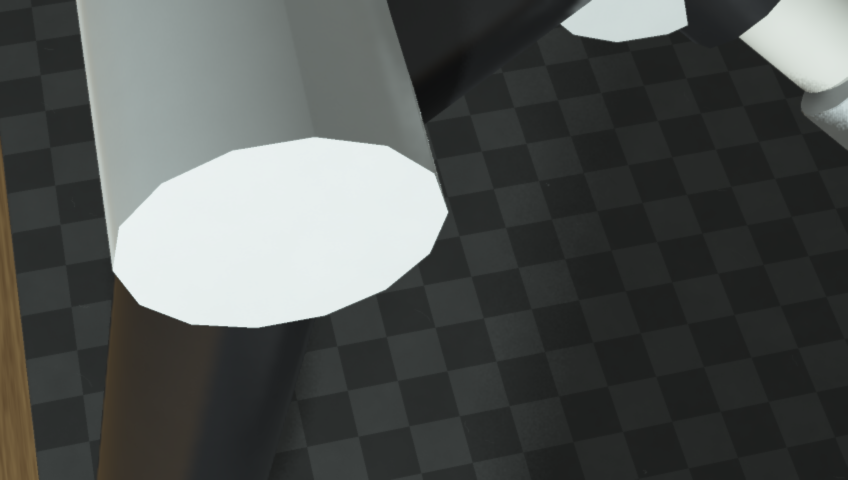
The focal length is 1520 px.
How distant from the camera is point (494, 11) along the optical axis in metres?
0.454

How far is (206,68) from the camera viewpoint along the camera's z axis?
1.244ft

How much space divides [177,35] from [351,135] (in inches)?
2.14

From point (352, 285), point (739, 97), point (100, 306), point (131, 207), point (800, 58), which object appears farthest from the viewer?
point (739, 97)

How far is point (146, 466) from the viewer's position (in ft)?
1.810

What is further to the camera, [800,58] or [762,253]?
[762,253]

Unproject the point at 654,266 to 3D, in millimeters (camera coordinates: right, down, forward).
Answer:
(154, 18, 1016)

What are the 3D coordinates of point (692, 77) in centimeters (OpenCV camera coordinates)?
(19.5, -11.8, 110.4)

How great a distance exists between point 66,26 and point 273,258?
0.750 metres

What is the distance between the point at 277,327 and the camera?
0.474m

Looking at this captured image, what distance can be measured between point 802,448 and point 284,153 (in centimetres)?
65.6

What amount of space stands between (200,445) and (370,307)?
465 millimetres

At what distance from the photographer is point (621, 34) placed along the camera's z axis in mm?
569

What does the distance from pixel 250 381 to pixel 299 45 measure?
0.498ft

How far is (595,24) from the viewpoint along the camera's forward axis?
0.561 meters

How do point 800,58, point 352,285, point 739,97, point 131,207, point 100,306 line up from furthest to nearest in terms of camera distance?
1. point 739,97
2. point 100,306
3. point 800,58
4. point 352,285
5. point 131,207

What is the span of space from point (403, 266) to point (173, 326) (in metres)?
0.085

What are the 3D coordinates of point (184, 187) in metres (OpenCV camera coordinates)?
(-0.059, -0.013, 0.373)

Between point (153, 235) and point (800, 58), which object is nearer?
point (153, 235)

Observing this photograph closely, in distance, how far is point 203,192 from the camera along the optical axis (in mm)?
376

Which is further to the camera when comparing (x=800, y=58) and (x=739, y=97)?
(x=739, y=97)

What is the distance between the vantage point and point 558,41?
1117 mm

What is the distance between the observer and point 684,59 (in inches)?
43.80
